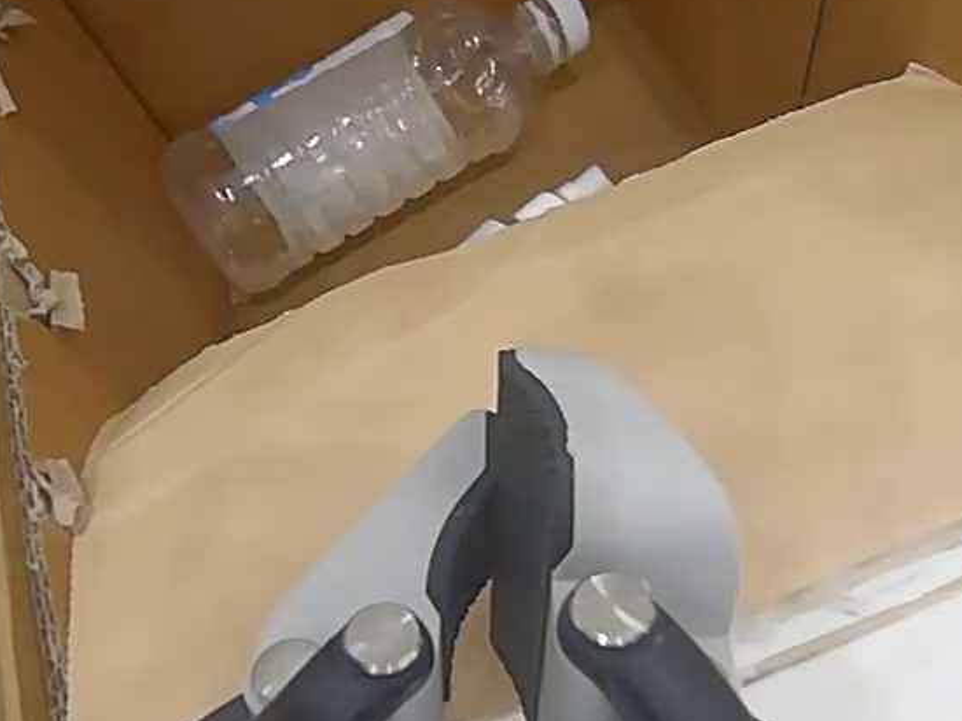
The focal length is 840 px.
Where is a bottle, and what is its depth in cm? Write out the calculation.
Location: (436, 86)
Edge pixels: (192, 230), (583, 9)
Size in the image = sqrt((583 - 192)^2 + (230 - 9)^2) = 449 px
Actual size: about 18.1 cm
Distance = focal length * actual size / size in the image = 840 * 18.1 / 449 = 33.9 cm
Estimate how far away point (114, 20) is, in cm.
30.4
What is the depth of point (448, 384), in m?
0.178
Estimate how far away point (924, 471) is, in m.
0.139
